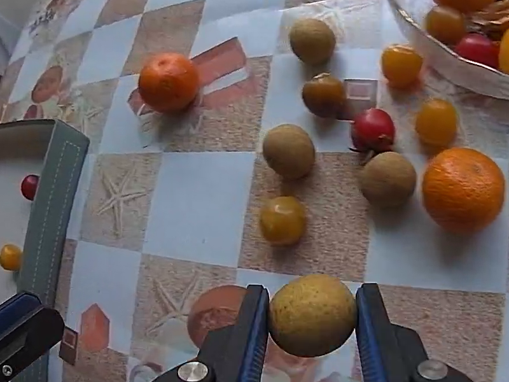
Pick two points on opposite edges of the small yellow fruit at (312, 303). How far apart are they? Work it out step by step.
Real span ≈ 2.5 cm
Opposite edges: (312, 274), (312, 356)
Span in pixels = 356 - 274 = 82 px
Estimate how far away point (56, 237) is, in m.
0.238
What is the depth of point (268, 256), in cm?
19.6
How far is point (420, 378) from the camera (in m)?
0.071
